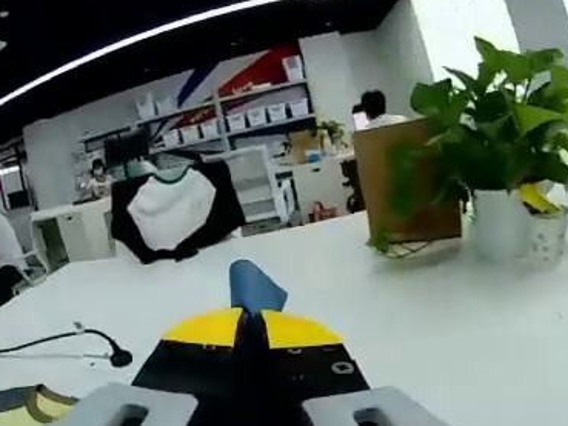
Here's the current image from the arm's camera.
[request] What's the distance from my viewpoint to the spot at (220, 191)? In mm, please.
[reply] 1046 millimeters.
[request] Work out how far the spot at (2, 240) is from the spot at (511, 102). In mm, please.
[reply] 2638 millimeters.
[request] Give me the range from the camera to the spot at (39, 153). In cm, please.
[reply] 483.7 centimeters.
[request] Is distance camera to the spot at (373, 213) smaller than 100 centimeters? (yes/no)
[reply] Yes.
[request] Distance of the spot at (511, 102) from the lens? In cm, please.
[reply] 36.2 centimeters.
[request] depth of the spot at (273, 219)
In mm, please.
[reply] 2284 millimeters.
